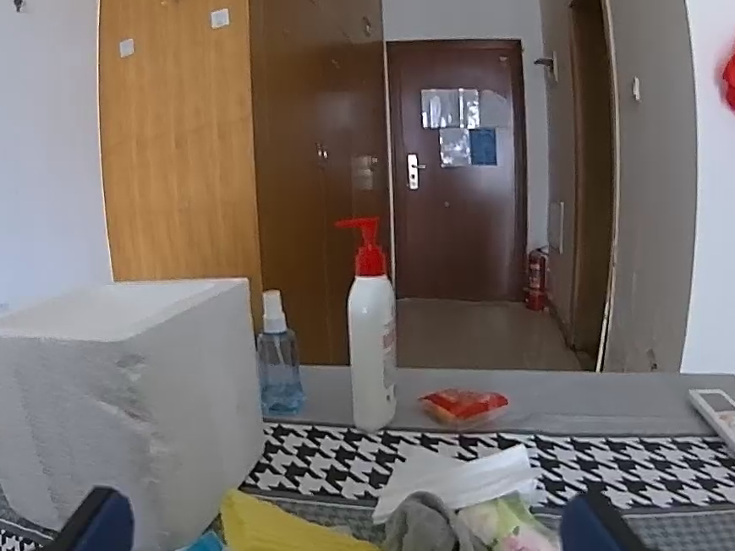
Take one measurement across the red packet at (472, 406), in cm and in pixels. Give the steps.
Real size ≈ 8.3 cm
Endpoints: (423, 406), (506, 406)
Size in pixels = 506 - 423 = 83 px
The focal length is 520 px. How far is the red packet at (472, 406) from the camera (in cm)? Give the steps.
Depth = focal length * real size / size in pixels = 520 * 8.3 / 83 = 52.0 cm
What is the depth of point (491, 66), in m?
3.344
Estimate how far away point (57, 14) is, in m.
1.219
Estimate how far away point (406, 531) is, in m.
0.304
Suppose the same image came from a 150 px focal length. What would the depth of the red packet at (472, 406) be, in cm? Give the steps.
Depth = focal length * real size / size in pixels = 150 * 8.3 / 83 = 15.0 cm
